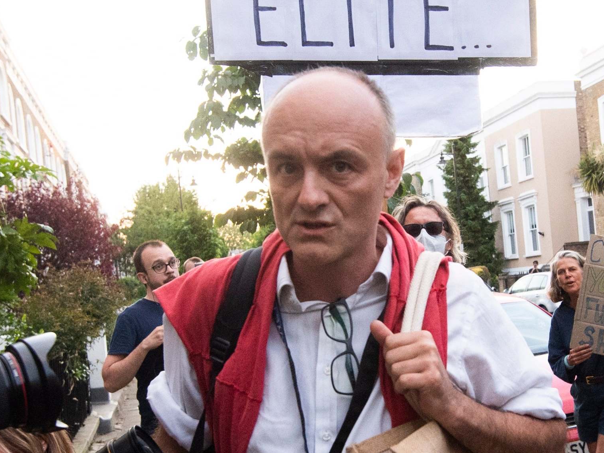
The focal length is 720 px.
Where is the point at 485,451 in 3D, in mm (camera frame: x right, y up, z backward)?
(385, -472, -1501)

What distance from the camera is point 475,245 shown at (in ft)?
119

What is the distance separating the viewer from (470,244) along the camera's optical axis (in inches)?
1432

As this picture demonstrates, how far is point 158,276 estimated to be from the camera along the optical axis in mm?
5238

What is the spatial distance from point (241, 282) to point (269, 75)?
3.53 feet

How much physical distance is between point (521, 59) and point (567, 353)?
9.08ft

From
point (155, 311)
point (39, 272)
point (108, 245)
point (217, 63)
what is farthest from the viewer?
point (108, 245)

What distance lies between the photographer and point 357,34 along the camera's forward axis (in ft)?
8.61

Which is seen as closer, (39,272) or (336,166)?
(336,166)

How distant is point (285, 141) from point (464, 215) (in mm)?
36108

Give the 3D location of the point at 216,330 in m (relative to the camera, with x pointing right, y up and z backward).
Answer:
(-0.21, -0.26, -1.74)

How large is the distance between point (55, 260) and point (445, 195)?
82.9 feet

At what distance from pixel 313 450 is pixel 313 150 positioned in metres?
0.69

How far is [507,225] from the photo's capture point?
3707cm

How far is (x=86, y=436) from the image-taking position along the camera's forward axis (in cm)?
809

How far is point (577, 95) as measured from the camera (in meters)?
29.2

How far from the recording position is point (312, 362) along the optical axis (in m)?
1.71

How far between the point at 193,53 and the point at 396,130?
2.65 metres

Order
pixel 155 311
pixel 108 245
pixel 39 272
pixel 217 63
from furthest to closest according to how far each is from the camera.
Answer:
pixel 108 245 → pixel 39 272 → pixel 155 311 → pixel 217 63

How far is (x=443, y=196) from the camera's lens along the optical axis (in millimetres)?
40822

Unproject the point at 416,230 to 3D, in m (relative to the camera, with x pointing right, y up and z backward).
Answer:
(0.66, -0.03, -4.22)

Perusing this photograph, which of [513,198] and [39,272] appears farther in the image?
[513,198]
